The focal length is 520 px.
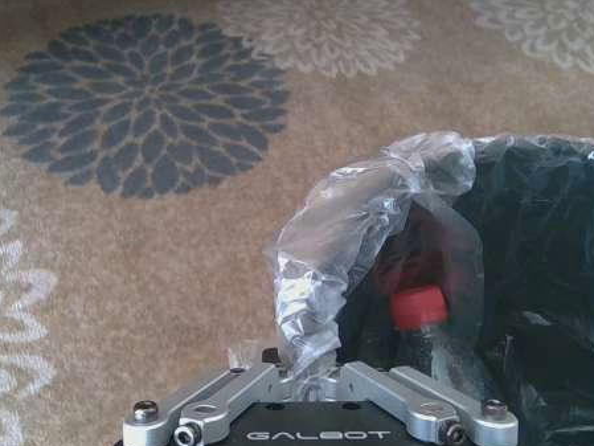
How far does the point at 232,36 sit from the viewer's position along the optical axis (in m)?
0.810

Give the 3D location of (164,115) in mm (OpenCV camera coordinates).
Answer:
(-174, -140, 683)

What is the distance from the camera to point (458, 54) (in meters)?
0.863

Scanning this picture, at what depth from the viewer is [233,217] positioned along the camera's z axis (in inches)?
23.48

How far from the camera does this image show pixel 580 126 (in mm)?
790

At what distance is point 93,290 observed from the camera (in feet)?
1.689

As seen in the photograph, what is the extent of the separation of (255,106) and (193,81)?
99mm

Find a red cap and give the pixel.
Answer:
(420,305)

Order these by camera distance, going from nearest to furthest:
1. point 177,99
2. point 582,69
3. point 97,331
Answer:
1. point 97,331
2. point 177,99
3. point 582,69

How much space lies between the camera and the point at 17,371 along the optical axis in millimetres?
455

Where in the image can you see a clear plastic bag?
(359,230)

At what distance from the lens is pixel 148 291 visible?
1.719 ft

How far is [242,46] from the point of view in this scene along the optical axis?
79.7 cm

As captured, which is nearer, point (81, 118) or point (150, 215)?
point (150, 215)

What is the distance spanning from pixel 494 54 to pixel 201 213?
1.906 feet

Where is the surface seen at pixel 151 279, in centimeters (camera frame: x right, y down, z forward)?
(-15.0, 5.9, 53.2)

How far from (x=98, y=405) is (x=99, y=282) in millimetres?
128

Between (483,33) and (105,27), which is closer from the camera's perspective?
(105,27)

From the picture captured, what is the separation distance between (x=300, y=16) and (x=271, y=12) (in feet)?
0.159
